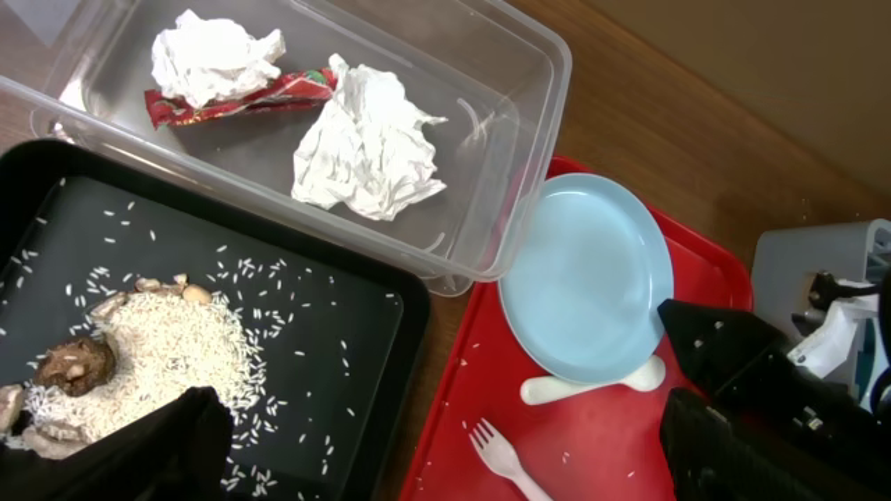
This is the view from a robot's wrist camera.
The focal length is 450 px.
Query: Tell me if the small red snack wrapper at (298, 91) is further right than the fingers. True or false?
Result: false
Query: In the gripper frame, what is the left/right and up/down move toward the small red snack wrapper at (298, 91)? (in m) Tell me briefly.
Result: Move 0.106 metres left and 0.034 metres up.
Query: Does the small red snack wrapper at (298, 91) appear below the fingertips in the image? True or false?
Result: False.
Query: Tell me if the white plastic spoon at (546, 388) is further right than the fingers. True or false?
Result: true
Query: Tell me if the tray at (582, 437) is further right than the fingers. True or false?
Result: true
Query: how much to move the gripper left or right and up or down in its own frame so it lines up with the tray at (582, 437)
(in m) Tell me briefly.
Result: You'd move 0.120 metres right and 0.247 metres down.
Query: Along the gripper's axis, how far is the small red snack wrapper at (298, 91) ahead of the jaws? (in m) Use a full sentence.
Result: The gripper's remaining advance to be level with the small red snack wrapper at (298, 91) is 0.271 metres.
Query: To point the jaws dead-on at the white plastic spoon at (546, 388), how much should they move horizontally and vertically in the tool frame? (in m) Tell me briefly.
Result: Move the gripper 0.085 metres right and 0.199 metres down.
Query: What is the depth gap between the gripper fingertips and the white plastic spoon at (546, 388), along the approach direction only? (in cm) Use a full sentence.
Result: Along the gripper's pointing direction, the white plastic spoon at (546, 388) lies ahead of the fingertips by 22.0 centimetres.
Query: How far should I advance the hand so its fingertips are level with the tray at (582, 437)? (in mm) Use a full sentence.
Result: The remaining forward travel before the fingers are even with the tray at (582, 437) is 211 millimetres.
